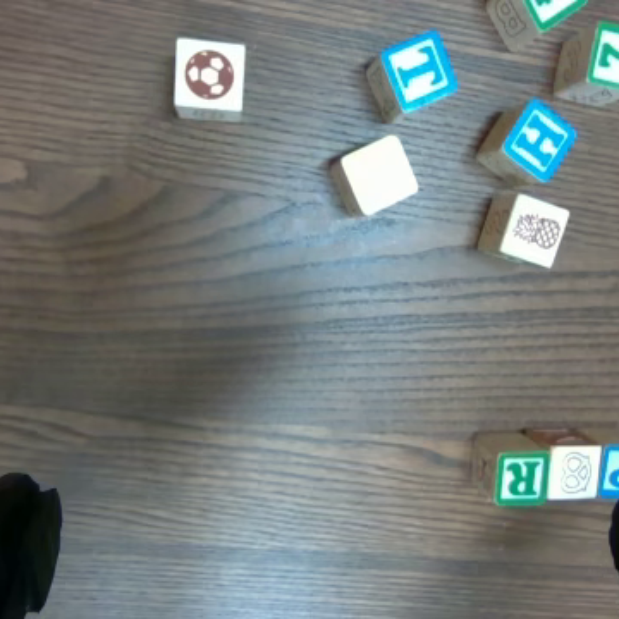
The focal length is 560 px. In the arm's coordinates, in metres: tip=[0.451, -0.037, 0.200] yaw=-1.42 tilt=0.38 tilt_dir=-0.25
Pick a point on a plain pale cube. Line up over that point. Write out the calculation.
Plain pale cube: at (372, 172)
Going straight down, the gripper lands at: (253, 333)
Error right in the picture ≈ 0.055 m
Error up in the picture ≈ 0.081 m
Picture right, in the arm's axes = (cos(yaw), sin(yaw)) = (cos(-1.42), sin(-1.42)) = (0.150, -0.989)
Picture up, in the arm's axes = (-sin(yaw), cos(yaw)) = (0.989, 0.150)
Move = error right * picture right + error up * picture up = 0.055 * (0.150, -0.989) + 0.081 * (0.989, 0.150) = (0.088, -0.042) m
Target = tip + move = (0.451, -0.037) + (0.088, -0.042) = (0.539, -0.079) m
Distance to move = sqrt(0.088^2 + (-0.042)^2) = 0.098 m
Lined up already (within 0.02 m)? 0.098 >= 0.02, so no
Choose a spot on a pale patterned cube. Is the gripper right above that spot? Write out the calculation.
Pale patterned cube: at (212, 61)
Going straight down, the gripper lands at: (253, 333)
Error right in the picture ≈ -0.019 m
Error up in the picture ≈ 0.127 m
Picture right, in the arm's axes = (cos(yaw), sin(yaw)) = (cos(-1.42), sin(-1.42)) = (0.150, -0.989)
Picture up, in the arm's axes = (-sin(yaw), cos(yaw)) = (0.989, 0.150)
Move = error right * picture right + error up * picture up = -0.019 * (0.150, -0.989) + 0.127 * (0.989, 0.150) = (0.123, 0.038) m
Target = tip + move = (0.451, -0.037) + (0.123, 0.038) = (0.574, 0.001) m
Distance to move = sqrt(0.123^2 + 0.038^2) = 0.129 m
Lined up (within 0.02 m)? 0.129 >= 0.02, so no
